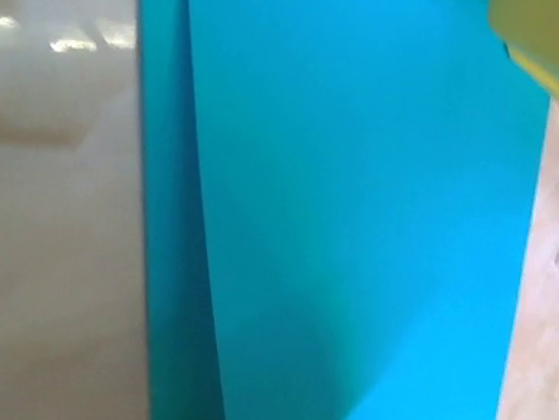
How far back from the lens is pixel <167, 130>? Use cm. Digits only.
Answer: 7.5
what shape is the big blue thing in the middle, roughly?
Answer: roughly rectangular
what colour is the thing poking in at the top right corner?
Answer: yellow
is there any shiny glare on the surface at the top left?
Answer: yes, there is
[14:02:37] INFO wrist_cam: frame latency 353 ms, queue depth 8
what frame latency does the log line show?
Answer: 353 ms
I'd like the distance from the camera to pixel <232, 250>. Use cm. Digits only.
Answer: 8.5
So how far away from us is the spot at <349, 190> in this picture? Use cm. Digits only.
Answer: 9.7
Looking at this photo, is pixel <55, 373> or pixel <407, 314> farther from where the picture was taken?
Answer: pixel <407, 314>
